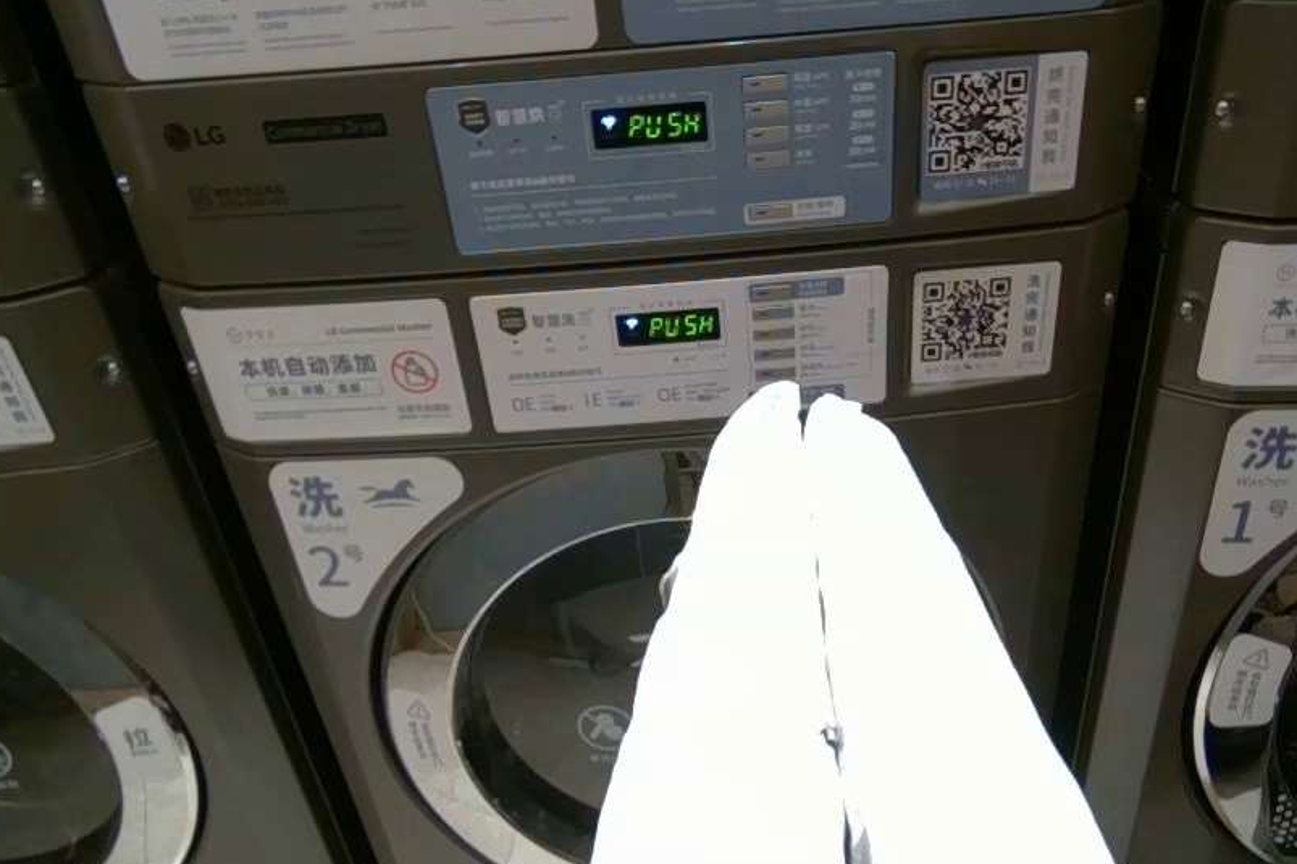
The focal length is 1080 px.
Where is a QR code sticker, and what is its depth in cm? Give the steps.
Pixel: (981, 102)
Endpoints: (978, 70), (978, 173)
Size in pixels = 173 - 70 = 103 px
True size ~ 6.2 cm
Depth = focal length * true size / size in pixels = 1080 * 6.2 / 103 = 65.0 cm
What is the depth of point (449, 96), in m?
0.641
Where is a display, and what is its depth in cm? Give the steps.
Pixel: (635, 126)
Endpoints: (591, 130), (707, 121)
Size in pixels = sqrt((707 - 591)**2 + (130 - 121)**2) = 116 px
True size ~ 7.1 cm
Depth = focal length * true size / size in pixels = 1080 * 7.1 / 116 = 66.1 cm
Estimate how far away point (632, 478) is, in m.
0.806
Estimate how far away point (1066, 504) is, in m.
0.854
